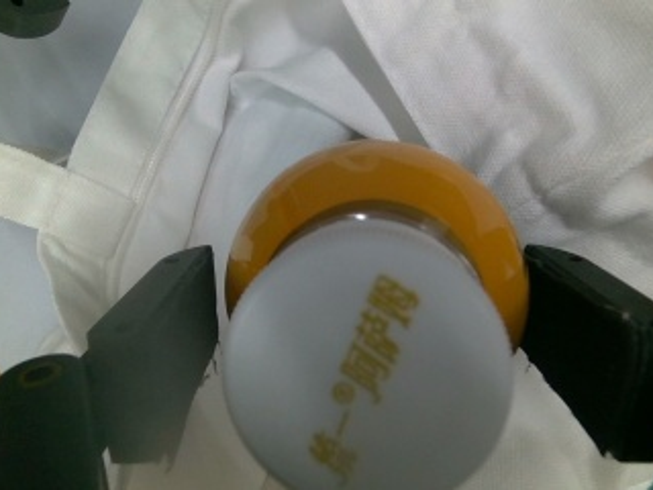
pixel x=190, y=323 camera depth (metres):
0.083
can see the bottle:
yes
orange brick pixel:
orange brick not found
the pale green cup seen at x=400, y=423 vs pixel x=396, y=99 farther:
not found
